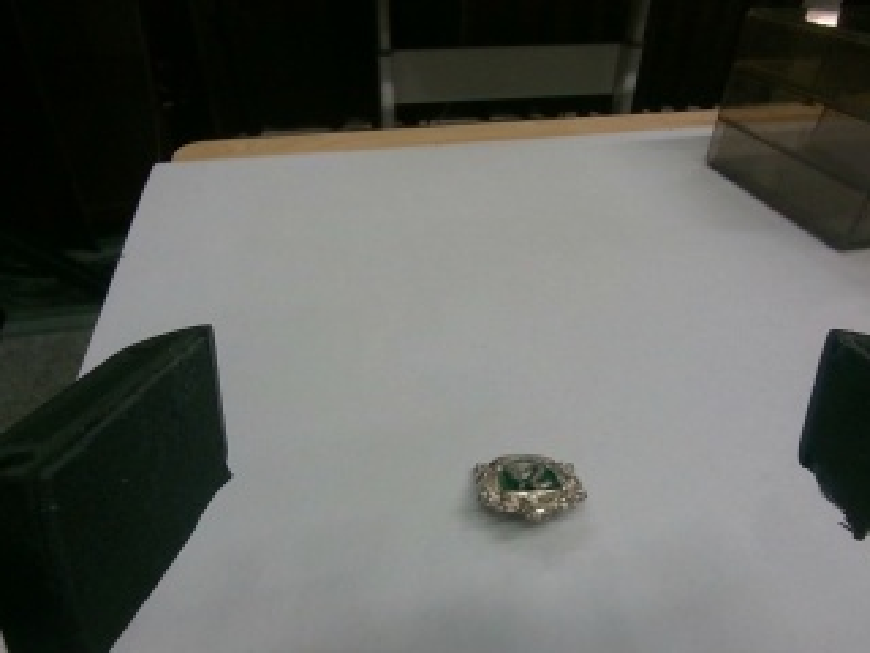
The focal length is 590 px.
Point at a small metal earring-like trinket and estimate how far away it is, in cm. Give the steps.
Location: (531, 488)
Edge pixels: (477, 488), (583, 488)
Size in pixels = 583 - 477 = 106 px
Actual size: about 3.4 cm
Depth = focal length * actual size / size in pixels = 590 * 3.4 / 106 = 18.9 cm
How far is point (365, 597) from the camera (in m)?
0.17
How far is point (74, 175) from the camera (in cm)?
130.5
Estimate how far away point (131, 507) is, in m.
0.07
